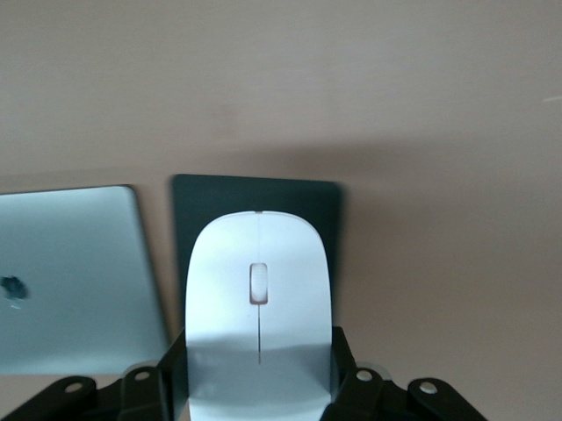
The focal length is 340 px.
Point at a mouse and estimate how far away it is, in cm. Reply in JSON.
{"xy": [258, 304], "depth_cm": 13.6}
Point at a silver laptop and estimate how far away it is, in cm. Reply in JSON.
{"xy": [81, 311], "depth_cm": 35.7}
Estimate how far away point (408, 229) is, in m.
0.302
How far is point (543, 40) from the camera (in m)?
0.248
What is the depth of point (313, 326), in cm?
13.7
